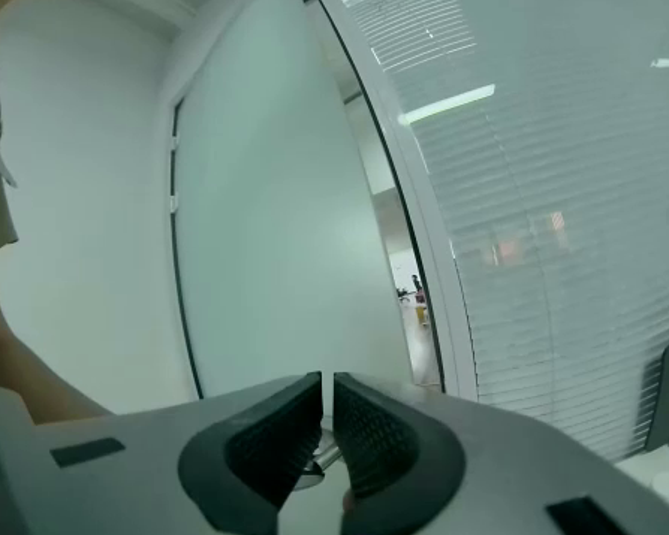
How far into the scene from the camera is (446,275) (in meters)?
0.375

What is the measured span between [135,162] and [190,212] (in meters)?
0.385

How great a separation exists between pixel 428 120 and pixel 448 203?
0.584 ft

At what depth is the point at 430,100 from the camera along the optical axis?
37.8 centimetres

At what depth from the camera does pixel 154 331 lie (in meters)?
0.662

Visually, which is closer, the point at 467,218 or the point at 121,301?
the point at 467,218

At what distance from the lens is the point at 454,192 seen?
37.1cm

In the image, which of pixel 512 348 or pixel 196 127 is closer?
pixel 512 348

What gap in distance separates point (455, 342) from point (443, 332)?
2.9 centimetres

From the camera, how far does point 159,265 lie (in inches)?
28.17

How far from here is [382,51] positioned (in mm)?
411

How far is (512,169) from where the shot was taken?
32.7cm

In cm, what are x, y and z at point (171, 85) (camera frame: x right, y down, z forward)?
(-84.2, -94.8, 80.4)

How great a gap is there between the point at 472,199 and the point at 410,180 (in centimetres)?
11.7

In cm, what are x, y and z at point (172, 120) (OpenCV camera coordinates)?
(-76.3, -70.0, 80.1)

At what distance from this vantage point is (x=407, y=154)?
0.400 m

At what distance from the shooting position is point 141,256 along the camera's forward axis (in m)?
0.674

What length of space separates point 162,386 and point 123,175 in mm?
831

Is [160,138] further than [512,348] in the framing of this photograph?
Yes

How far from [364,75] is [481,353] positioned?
635 millimetres

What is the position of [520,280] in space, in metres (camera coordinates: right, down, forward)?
(0.319, 0.024, 0.330)
